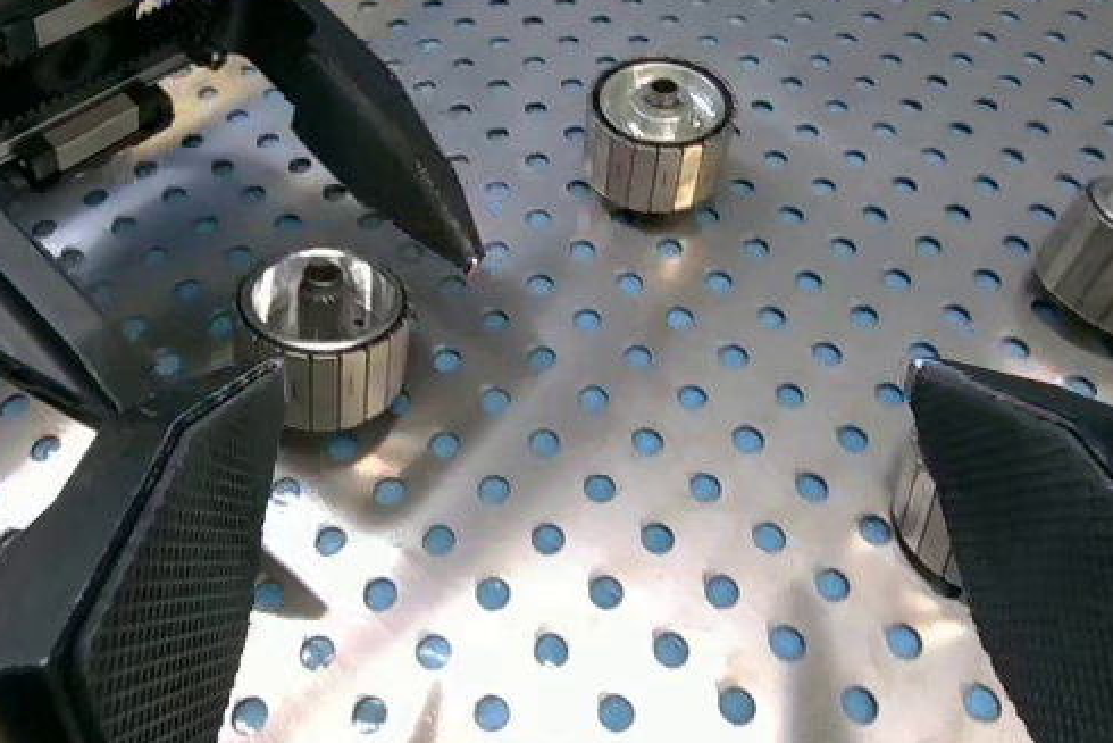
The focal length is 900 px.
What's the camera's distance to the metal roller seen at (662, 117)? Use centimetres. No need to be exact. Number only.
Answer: 21
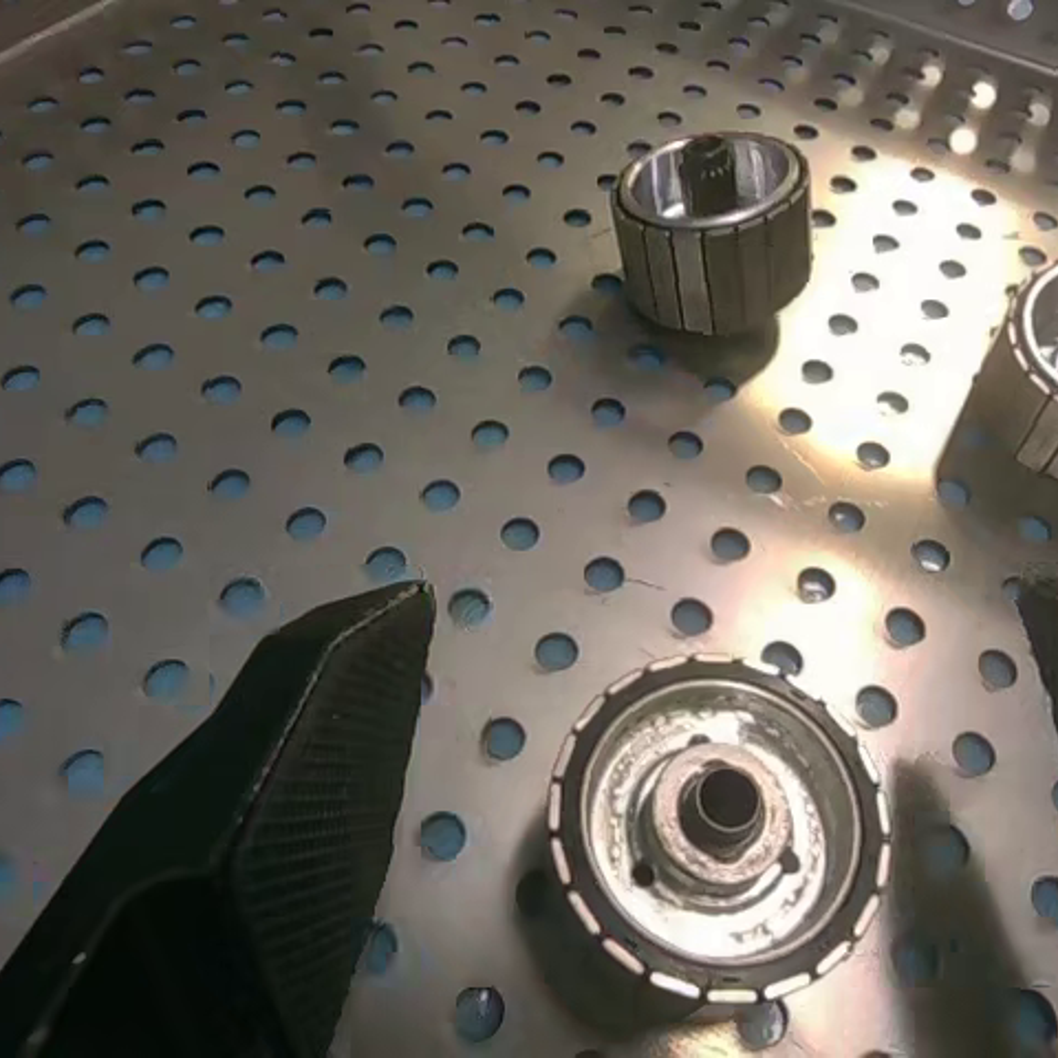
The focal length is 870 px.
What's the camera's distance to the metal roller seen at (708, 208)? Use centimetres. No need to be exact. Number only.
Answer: 15
